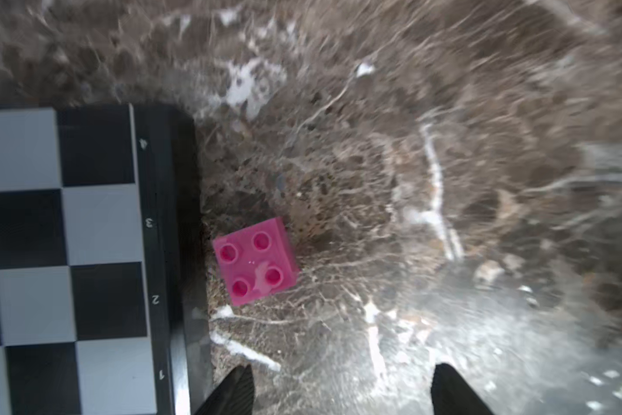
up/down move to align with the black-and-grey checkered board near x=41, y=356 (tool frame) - down by 2.3 centimetres
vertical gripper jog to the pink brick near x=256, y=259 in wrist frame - up by 0.8 centimetres
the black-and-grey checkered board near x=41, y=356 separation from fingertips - 13.4 centimetres
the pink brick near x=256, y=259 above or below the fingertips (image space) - above
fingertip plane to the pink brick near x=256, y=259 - 5.0 centimetres
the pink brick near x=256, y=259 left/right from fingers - left by 3.8 centimetres
